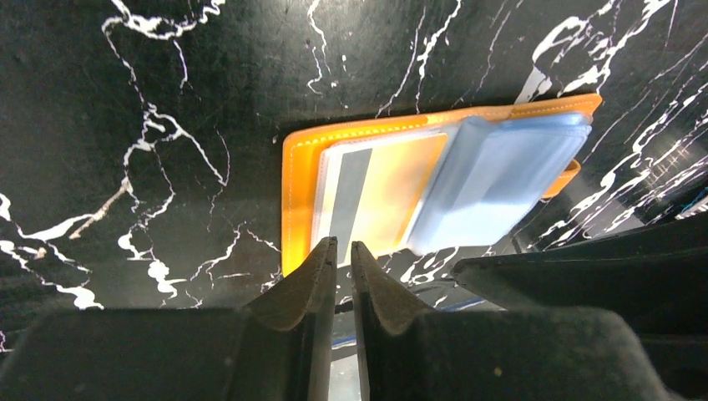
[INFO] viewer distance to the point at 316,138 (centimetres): 13
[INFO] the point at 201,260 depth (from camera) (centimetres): 17
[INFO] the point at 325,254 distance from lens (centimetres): 12
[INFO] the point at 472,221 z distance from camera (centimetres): 20
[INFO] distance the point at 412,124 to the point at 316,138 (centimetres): 4
